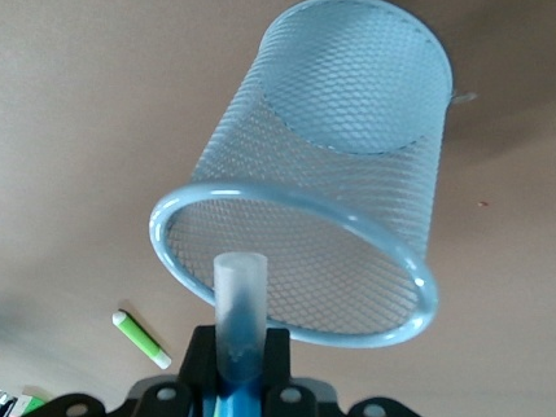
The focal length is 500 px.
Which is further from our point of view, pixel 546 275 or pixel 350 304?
pixel 546 275

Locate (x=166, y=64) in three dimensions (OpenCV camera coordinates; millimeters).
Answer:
(-52, -68, 232)

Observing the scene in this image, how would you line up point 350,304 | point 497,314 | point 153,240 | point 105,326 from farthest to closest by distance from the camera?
point 105,326 > point 497,314 > point 350,304 > point 153,240

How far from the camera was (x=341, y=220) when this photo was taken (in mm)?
123

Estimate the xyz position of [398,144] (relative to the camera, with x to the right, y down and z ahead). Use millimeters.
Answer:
(35, -19, 144)

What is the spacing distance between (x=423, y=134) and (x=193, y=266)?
91 mm

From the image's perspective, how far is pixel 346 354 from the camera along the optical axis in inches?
17.88

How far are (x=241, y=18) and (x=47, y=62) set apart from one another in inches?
4.76

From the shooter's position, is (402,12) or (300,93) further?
(402,12)

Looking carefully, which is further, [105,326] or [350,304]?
[105,326]

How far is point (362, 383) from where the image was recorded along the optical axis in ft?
1.652

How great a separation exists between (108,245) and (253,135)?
0.314 m

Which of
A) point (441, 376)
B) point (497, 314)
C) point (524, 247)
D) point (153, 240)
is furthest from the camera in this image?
point (441, 376)

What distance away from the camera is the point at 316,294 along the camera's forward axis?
19.6 cm

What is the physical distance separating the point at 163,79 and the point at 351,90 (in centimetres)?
12.4

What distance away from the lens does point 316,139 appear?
0.450 feet

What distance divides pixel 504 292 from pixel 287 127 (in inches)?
8.59

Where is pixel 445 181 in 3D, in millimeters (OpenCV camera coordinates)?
(80, -13, 240)

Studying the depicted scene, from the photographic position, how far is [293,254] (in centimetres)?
20.4

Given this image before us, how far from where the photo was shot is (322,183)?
0.127 meters

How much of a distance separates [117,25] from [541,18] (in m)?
0.172

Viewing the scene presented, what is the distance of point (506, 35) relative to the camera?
0.171 m

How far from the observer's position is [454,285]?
1.018 ft
